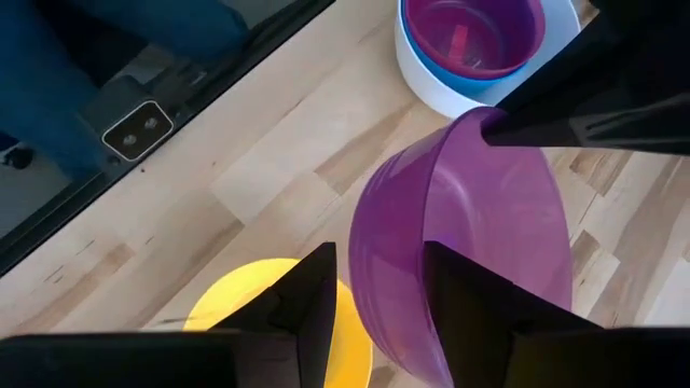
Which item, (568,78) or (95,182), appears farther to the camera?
(95,182)

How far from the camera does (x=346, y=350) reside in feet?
0.814

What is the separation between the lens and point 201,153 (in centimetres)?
29.1

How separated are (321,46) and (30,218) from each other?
27.5 centimetres

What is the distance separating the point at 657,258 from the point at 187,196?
433mm

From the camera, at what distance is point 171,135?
289mm

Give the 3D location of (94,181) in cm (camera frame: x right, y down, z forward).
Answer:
(-20.2, -1.1, 27.2)

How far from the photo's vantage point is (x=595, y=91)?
125 millimetres

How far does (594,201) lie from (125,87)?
1.349ft

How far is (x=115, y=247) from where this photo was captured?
265 millimetres

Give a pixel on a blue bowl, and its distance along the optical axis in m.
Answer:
(432, 63), 0.284 m

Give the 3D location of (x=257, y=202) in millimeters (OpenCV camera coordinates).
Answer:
(-78, 5, 288)

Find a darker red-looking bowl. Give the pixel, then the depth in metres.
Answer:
[472,30], 0.337 metres

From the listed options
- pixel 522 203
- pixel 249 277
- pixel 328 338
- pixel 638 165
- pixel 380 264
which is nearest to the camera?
pixel 328 338

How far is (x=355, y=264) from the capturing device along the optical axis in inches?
4.92

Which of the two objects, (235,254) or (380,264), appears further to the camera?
(235,254)

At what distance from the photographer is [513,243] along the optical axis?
0.591 feet

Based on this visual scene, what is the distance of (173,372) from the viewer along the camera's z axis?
0.035m

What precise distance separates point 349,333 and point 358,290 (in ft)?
0.457
